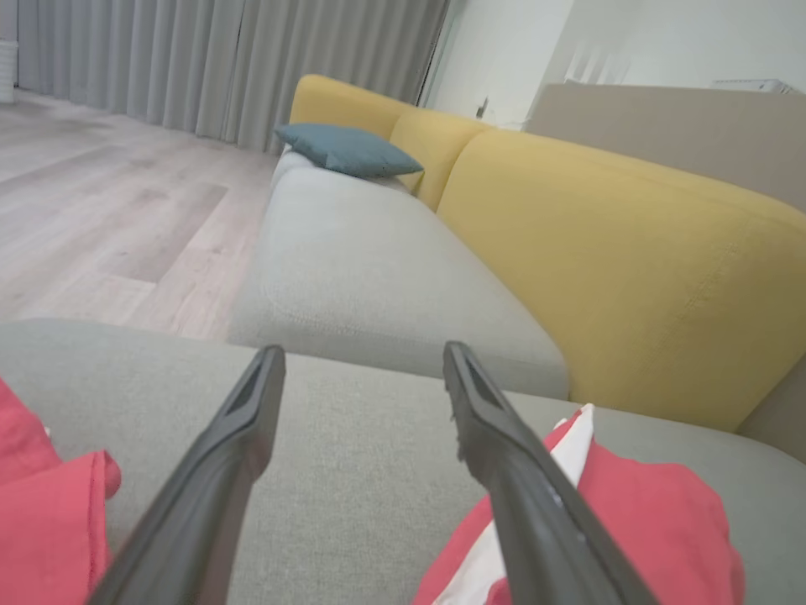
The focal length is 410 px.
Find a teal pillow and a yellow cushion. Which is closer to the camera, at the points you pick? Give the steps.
Teal pillow: at (352, 152), depth ≈ 157.4 cm
Yellow cushion: at (673, 274), depth ≈ 60.6 cm
Comparison: 60.6 < 157.4
Answer: yellow cushion
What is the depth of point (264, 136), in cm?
340.5
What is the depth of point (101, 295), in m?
1.044
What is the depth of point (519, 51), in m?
1.854
